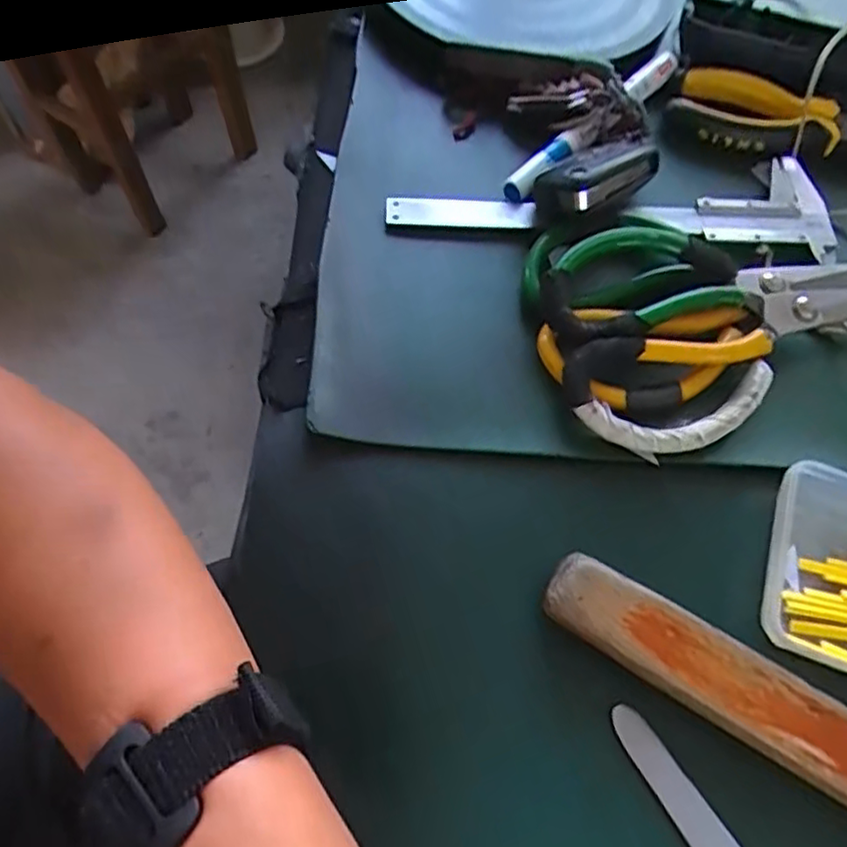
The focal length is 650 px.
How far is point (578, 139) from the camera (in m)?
0.348
